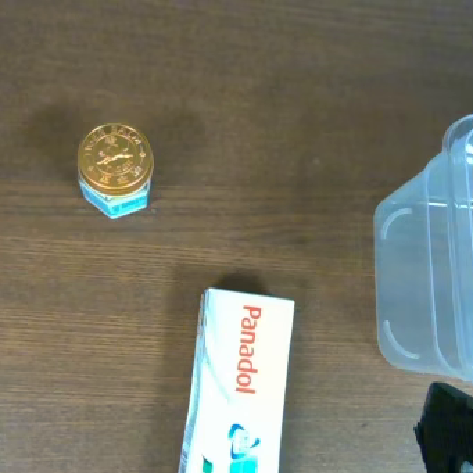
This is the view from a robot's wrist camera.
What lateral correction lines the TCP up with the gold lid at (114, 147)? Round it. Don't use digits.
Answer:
two inches to the left
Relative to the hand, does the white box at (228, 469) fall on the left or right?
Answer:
right
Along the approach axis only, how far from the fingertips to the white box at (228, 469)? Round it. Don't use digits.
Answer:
three inches
